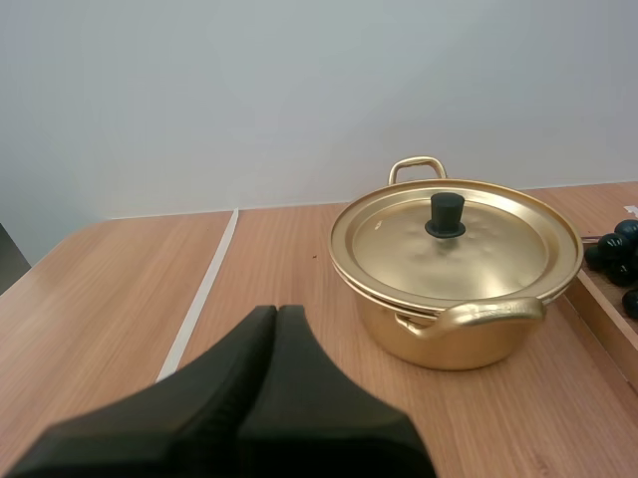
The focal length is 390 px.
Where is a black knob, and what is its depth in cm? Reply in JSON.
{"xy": [444, 226], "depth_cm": 26.8}
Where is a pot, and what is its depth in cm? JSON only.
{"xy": [455, 264], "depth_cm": 24.8}
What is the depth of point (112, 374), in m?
0.29
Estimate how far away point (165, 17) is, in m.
0.39
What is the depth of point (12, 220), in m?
0.54
